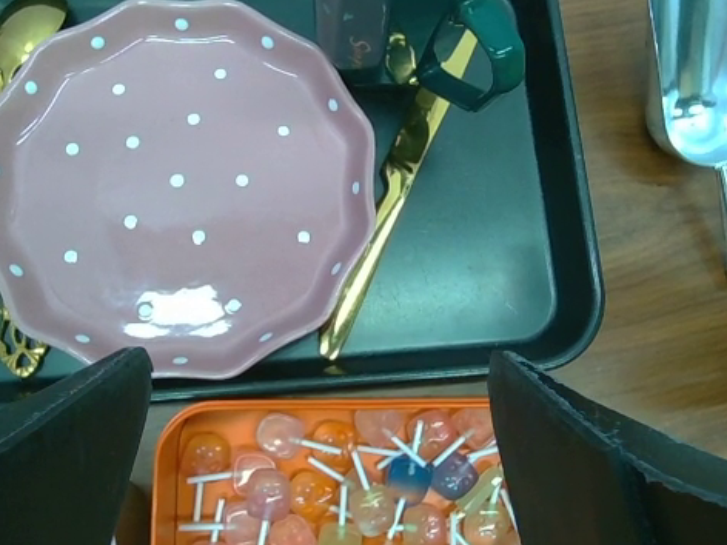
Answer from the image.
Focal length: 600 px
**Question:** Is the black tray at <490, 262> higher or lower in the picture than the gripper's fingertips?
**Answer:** higher

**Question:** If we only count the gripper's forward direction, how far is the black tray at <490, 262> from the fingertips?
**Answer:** 13.2cm

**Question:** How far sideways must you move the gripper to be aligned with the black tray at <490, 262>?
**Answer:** 8.3cm to the right

